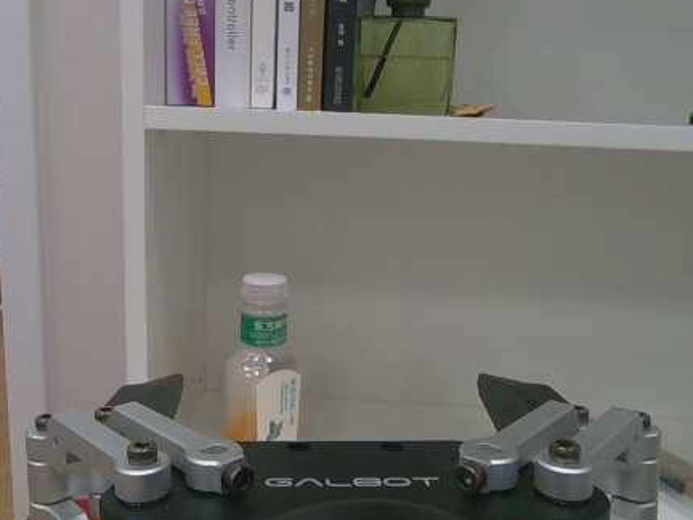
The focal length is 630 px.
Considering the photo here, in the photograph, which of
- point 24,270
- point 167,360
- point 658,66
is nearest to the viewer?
point 167,360

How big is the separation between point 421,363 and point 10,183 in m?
0.54

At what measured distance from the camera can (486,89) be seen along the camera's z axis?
0.71 metres

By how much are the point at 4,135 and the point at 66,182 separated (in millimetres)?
90

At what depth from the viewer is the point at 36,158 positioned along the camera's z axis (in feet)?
2.38

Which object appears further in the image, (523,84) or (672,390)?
(672,390)

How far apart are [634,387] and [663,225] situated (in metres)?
0.20

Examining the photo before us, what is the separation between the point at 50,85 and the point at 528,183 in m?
0.57

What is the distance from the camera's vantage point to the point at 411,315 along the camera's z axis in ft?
2.52

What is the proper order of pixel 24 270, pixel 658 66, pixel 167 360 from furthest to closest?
pixel 24 270, pixel 658 66, pixel 167 360

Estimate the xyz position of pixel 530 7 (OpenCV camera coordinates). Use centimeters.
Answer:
(19.8, -27.4, 69.1)

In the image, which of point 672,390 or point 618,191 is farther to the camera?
point 672,390

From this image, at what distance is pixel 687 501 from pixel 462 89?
466 mm

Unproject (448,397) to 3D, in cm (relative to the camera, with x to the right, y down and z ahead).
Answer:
(12.4, 16.8, 79.1)

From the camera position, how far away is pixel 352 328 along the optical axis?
0.77 metres

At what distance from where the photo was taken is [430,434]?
720mm

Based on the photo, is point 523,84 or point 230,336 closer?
point 523,84

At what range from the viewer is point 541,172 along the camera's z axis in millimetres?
732

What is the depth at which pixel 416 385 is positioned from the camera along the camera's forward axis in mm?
788

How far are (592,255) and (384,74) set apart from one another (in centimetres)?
34.4

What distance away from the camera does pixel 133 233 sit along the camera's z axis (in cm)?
49.9

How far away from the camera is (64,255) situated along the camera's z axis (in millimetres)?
762

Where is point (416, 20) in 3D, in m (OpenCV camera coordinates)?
(0.063, -0.218, 0.572)
